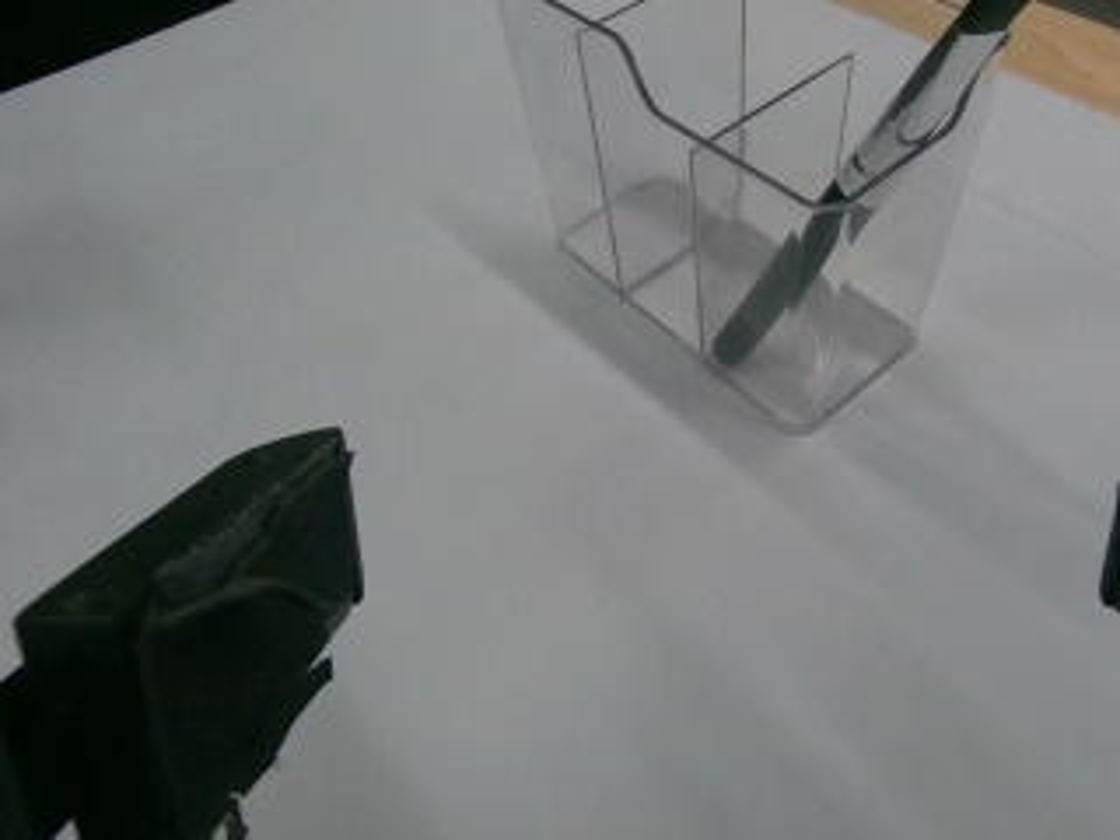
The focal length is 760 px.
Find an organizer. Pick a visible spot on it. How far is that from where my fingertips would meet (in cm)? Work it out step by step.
Where the fingertips would meet: pixel (715, 477), depth: about 11.2 cm
Organizer: pixel (705, 99), depth: about 23.7 cm
Ahead = object depth - fingertip depth = 23.7 - 11.2 = 12.5 cm
Right of the fingertips: about 0.7 cm
Down from the fingertips: about -10.9 cm
Distance = sqrt(ahead^2 + right^2 + down^2) = sqrt(12.5^2 + 0.7^2 + (-10.9)^2) = 16.6 cm
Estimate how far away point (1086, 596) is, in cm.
19.2
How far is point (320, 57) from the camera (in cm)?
38.2
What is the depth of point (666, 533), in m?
0.213
